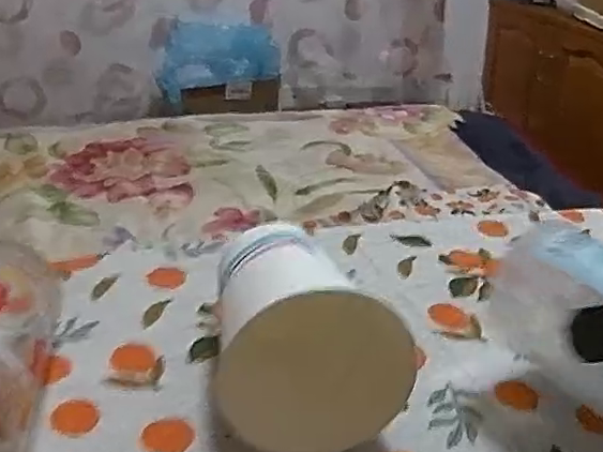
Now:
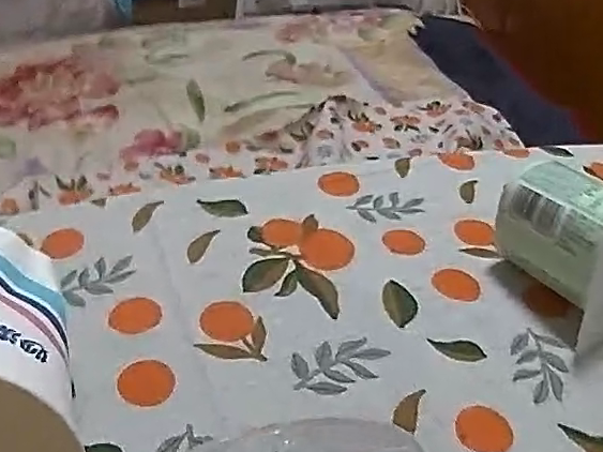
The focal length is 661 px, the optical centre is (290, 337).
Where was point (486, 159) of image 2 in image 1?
[589, 213]
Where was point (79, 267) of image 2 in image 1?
hidden
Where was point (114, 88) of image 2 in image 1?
[185, 169]
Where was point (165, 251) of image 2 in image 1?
[379, 268]
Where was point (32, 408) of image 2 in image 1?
[396, 330]
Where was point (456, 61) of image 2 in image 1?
[496, 153]
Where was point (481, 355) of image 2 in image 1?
out of view
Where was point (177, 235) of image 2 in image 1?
[383, 258]
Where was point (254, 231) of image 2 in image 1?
[443, 258]
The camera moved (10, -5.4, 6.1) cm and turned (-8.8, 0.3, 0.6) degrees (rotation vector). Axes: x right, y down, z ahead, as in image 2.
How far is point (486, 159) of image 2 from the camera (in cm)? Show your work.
In image 1: (589, 213)
Lens distortion: too large to triangulate
Depth ≈ 35.0 cm
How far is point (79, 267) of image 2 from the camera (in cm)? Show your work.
In image 1: hidden, so can't triangulate
Depth ≈ 27.6 cm
